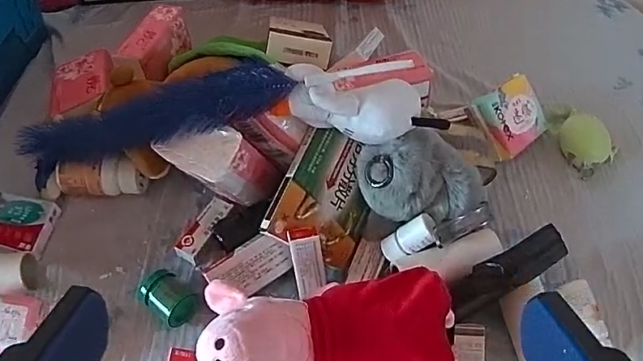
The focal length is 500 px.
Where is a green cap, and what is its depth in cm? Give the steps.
Position in the image: (165, 296)
Endpoints: (147, 275), (192, 319)
Size in the image = √((192 − 147)² + (319 − 275)²) = 63 px
True size ≈ 5.8 cm
Distance = focal length × true size / size in the image = 500 × 5.8 / 63 = 46.0 cm
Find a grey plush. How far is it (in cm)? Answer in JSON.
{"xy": [425, 177], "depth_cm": 42.9}
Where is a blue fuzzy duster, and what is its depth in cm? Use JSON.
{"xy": [165, 112], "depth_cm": 43.6}
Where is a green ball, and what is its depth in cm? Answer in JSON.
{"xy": [587, 141], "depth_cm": 52.4}
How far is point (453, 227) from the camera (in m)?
0.444
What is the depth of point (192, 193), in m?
0.546
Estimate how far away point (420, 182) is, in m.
0.429
